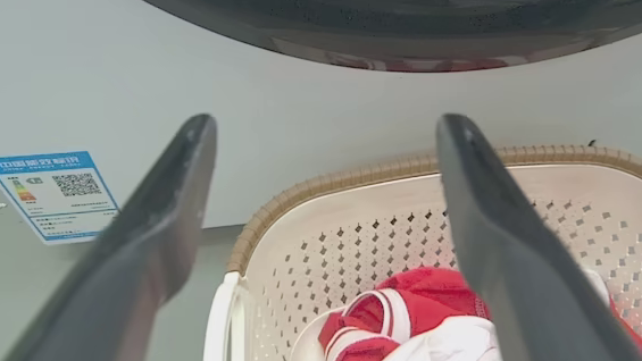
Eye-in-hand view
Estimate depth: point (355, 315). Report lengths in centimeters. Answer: 40.2
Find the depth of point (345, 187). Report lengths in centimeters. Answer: 35.9
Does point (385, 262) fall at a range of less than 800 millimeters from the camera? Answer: Yes
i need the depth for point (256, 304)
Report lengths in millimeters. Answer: 348
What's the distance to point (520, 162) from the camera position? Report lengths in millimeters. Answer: 368
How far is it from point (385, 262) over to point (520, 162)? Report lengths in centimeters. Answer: 12.2
